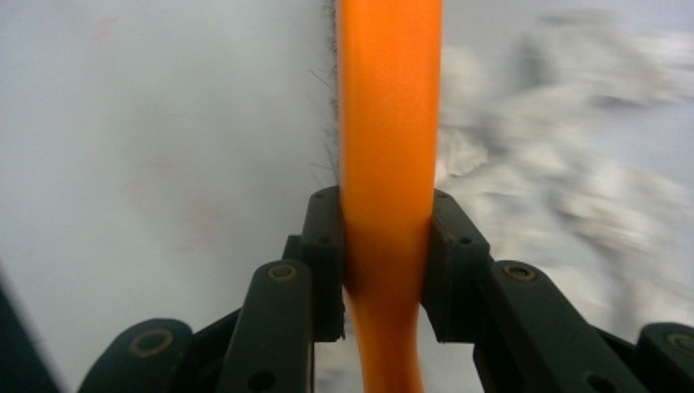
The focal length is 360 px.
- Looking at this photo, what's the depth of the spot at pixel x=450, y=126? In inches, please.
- Roughly 6.0in
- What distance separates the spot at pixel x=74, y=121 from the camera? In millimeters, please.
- Roughly 176mm
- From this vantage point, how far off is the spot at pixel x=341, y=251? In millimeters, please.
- Roughly 76mm
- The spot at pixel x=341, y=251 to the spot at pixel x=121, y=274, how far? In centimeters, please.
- Roughly 14.6cm
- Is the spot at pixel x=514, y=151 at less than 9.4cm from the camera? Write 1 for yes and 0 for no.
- 0
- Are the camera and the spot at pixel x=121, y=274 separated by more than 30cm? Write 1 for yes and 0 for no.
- 0
